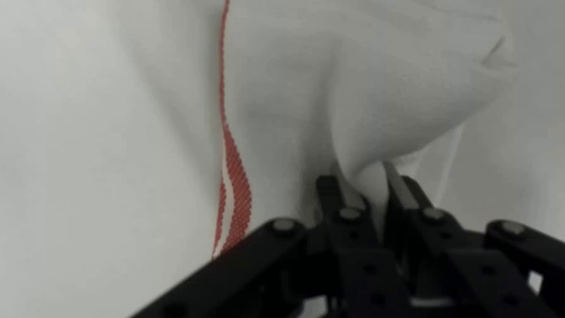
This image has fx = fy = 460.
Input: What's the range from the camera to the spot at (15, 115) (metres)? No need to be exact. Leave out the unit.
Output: 0.21
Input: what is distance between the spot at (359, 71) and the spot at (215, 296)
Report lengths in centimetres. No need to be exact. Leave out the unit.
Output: 9
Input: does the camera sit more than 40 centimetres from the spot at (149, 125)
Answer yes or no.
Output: no
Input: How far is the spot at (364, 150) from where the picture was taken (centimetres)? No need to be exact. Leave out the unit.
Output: 15
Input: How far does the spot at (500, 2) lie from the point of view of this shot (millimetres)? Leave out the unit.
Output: 166
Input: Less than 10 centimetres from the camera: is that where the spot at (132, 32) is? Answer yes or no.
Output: no
